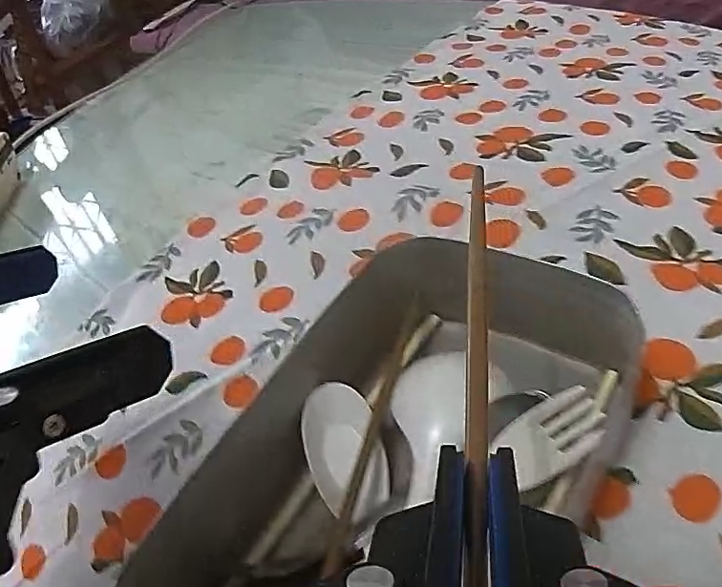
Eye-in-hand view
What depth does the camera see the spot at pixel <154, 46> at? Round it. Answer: 140 cm.
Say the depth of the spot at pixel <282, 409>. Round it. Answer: 23 cm.
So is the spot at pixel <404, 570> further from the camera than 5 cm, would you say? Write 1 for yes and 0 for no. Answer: 1
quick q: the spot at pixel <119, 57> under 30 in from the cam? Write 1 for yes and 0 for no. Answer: 0
